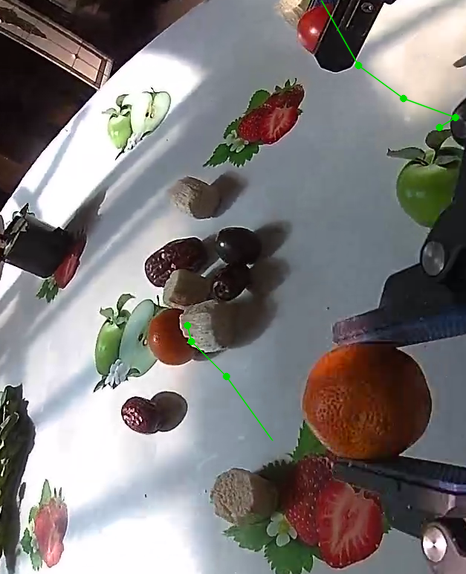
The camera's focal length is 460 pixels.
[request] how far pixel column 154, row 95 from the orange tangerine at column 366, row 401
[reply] ~17.1 inches
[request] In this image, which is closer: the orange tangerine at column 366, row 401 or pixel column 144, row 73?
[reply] The orange tangerine at column 366, row 401
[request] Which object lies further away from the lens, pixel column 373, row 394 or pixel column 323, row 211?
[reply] Pixel column 323, row 211
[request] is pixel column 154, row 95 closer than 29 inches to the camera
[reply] Yep
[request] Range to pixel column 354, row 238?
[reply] ~9.2 inches
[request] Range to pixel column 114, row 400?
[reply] ~12.1 inches
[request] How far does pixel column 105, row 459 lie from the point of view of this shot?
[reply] ~11.5 inches
